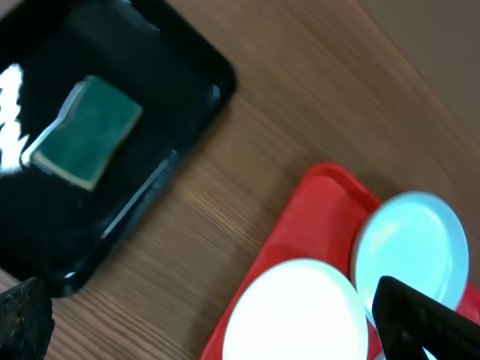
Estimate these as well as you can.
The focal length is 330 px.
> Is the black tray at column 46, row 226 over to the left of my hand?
yes
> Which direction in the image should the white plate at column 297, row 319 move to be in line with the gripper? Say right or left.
left
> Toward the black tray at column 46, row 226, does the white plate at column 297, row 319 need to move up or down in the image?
up
